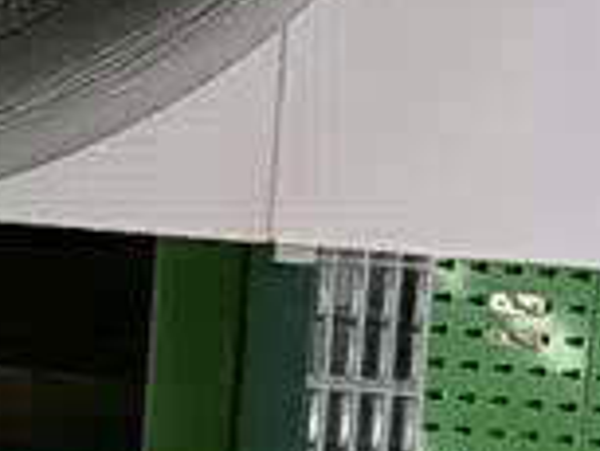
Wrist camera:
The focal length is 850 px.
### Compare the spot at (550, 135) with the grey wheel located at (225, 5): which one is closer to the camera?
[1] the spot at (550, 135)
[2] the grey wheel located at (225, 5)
[2]

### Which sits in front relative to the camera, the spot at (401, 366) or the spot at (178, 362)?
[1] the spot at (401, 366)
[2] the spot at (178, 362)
[2]

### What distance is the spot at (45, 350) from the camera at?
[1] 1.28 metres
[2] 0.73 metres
[1]

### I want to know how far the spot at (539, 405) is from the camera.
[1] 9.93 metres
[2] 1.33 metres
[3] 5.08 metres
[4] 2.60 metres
[2]

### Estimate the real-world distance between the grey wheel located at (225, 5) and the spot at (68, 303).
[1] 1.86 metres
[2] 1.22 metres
[2]

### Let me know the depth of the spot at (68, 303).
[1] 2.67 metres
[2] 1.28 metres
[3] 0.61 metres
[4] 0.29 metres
[2]

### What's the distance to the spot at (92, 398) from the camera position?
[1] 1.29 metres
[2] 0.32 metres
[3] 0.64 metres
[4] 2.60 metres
[1]

